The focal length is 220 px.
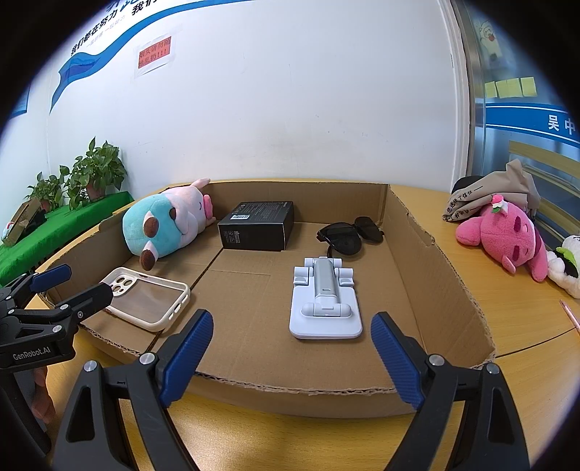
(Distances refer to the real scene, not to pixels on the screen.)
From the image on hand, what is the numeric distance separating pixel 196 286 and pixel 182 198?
14.5 centimetres

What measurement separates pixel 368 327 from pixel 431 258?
0.089 meters

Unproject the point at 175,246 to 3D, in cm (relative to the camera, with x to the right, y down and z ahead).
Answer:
(-17.4, -0.6, 30.5)

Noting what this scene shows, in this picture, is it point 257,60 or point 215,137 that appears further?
point 215,137

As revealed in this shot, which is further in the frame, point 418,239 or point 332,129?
point 332,129

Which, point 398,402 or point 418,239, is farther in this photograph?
point 418,239

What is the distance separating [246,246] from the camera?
0.324 m

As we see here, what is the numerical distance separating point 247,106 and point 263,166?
0.262 m

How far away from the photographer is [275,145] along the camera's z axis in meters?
0.804

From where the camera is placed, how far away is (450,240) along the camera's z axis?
0.360 metres

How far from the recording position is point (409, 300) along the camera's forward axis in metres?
0.219

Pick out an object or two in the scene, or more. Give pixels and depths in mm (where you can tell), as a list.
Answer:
- shallow cardboard box (410, 232): 239 mm
- white phone stand (324, 308): 184 mm
- black box (257, 229): 306 mm
- wooden table (525, 366)
- beige cloth (513, 183)
- clear phone case (146, 296)

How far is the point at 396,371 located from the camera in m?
0.073

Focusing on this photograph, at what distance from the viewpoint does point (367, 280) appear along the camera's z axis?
255 mm

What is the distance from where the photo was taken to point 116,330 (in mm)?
175

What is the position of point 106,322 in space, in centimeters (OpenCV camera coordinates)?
(-21.5, 8.3, 18.2)

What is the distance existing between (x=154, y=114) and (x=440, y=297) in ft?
3.957

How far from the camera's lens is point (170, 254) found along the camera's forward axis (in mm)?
313
